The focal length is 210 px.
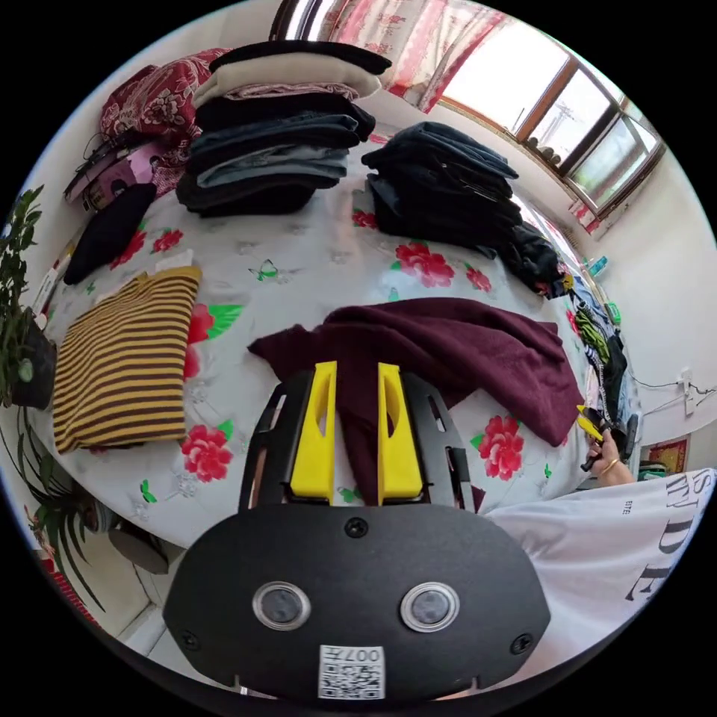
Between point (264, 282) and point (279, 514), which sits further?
point (264, 282)

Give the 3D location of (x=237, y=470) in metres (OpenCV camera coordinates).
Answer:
(-0.143, 0.124, 0.200)

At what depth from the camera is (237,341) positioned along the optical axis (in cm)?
24.8

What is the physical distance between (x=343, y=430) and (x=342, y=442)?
0.051ft

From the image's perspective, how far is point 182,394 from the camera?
0.195 metres

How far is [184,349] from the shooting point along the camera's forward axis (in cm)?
20.6

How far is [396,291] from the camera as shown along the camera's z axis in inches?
13.26

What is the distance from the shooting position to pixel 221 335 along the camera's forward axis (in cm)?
24.5

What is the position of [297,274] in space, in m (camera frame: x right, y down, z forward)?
(-0.098, -0.140, 0.303)

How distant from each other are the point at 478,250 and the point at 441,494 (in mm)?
580

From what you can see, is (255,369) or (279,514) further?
(255,369)

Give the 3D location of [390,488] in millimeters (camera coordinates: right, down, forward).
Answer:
(10, 41, 61)

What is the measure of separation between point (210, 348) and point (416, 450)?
27.7 centimetres

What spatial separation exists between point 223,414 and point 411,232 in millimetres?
457

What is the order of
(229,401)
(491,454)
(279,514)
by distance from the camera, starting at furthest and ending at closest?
(491,454) > (229,401) > (279,514)

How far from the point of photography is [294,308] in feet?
0.928

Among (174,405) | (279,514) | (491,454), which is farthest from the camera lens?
(491,454)

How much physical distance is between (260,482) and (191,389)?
9.33 inches

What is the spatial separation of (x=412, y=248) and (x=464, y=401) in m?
0.312

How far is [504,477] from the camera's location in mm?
275

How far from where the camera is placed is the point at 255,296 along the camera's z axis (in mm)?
275

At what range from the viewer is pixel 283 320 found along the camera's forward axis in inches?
10.74

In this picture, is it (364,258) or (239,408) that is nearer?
(239,408)
